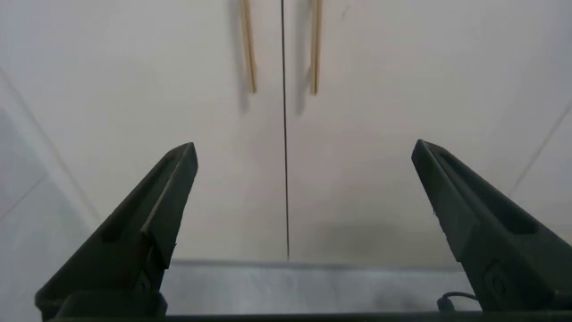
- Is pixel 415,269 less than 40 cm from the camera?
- no
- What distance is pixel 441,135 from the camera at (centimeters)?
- 46.4 cm
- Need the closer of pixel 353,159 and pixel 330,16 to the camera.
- pixel 330,16
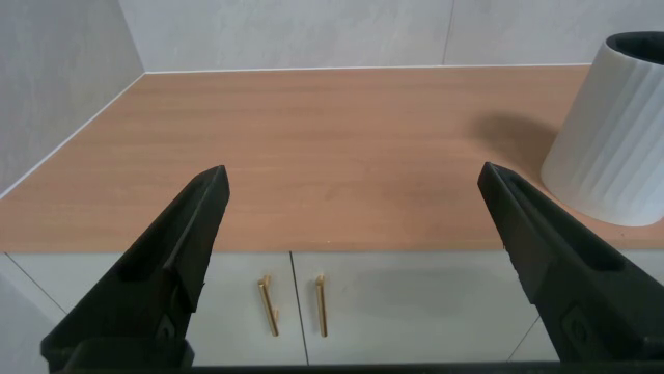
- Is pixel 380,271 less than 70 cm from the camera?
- yes
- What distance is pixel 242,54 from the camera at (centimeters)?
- 88.1 cm
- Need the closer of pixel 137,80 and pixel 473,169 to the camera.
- pixel 473,169
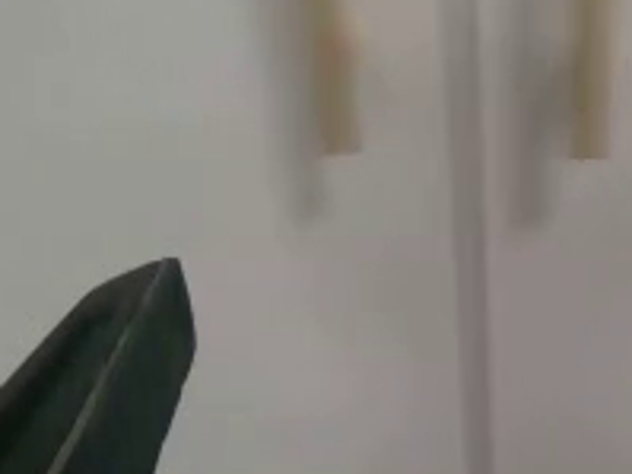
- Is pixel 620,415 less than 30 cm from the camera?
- no
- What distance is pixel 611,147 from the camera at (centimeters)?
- 35.5 cm
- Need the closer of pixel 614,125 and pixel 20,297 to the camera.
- pixel 614,125
